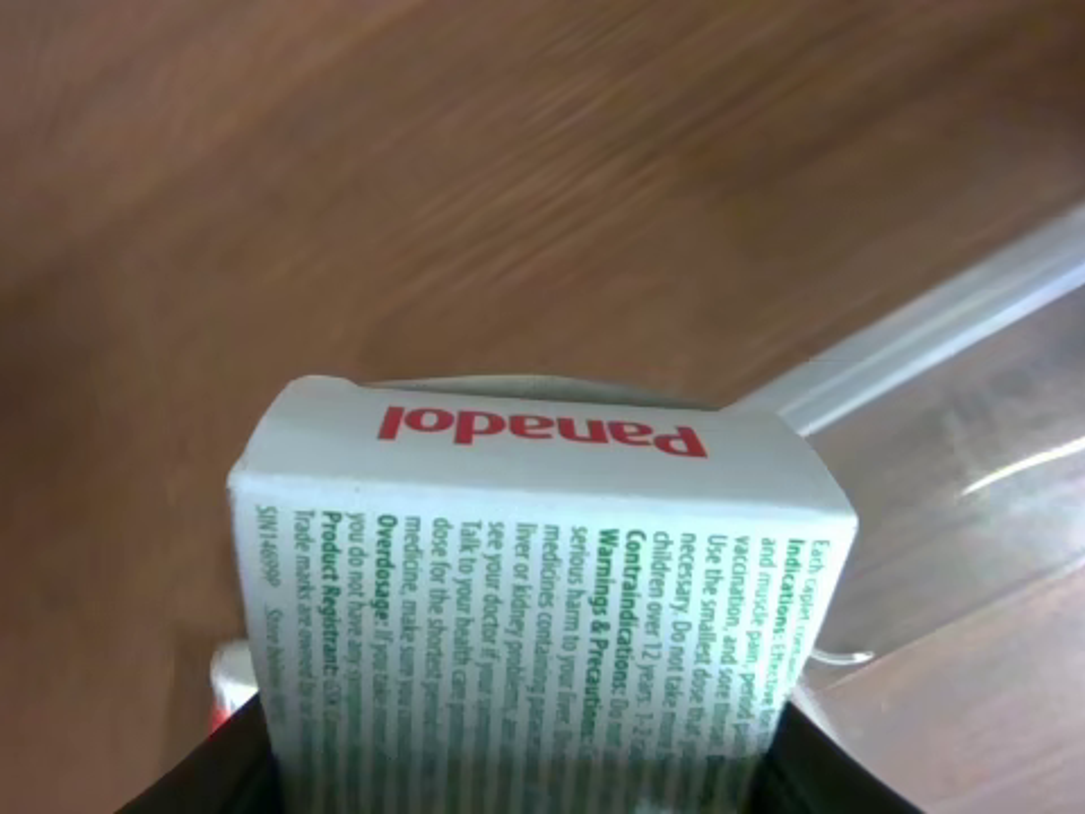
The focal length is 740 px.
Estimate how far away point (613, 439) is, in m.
0.07
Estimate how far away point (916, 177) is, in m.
0.26
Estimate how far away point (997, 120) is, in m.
0.25
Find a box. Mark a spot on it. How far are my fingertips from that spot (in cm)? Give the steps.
Where the fingertips would meet: at (515, 669), depth ≈ 9.5 cm
Box: at (536, 568), depth ≈ 6.3 cm
Forward = object depth − fingertip depth = 6.3 − 9.5 = -3.2 cm
Right of the fingertips ≈ 0.2 cm
Down from the fingertips ≈ -2.0 cm
Distance = √(forward² + right² + down²) = √((-3.2)² + 0.2² + (-2.0)²) = 3.8 cm
